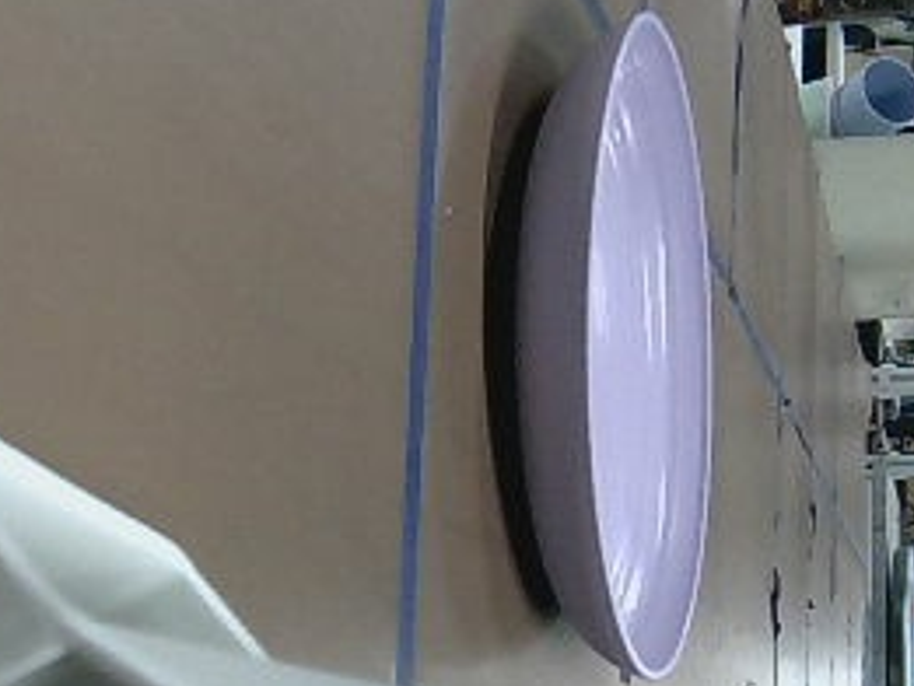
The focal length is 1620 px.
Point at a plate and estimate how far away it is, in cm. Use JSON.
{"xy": [632, 330], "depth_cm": 55.1}
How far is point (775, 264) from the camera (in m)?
1.016
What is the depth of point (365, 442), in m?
0.330
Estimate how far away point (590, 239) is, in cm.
40.0
